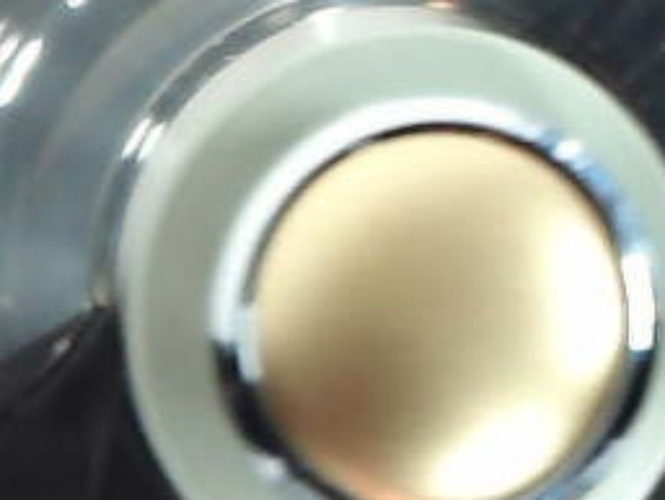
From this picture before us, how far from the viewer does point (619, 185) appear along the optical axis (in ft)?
0.39

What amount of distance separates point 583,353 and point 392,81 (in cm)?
3.3

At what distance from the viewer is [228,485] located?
0.12m

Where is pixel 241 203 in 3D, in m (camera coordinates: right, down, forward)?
(-0.009, -0.005, 0.120)

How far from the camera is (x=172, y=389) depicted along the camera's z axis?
12.2 centimetres

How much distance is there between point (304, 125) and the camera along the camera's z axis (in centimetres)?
11.9

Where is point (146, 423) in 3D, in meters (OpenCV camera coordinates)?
(-0.019, 0.018, 0.128)

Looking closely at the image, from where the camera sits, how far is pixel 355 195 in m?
0.12

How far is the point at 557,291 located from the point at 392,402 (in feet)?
0.06

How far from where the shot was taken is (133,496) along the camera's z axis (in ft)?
0.50

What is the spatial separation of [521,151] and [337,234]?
20 mm

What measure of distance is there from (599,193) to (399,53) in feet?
0.08

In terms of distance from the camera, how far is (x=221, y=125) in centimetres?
12.3

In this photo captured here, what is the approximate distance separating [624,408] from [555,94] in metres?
0.03

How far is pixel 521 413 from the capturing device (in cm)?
11.7

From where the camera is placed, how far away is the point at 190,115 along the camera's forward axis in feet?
0.47

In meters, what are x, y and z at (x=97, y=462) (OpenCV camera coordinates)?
(-0.024, 0.021, 0.127)

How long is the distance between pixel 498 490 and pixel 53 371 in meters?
0.04
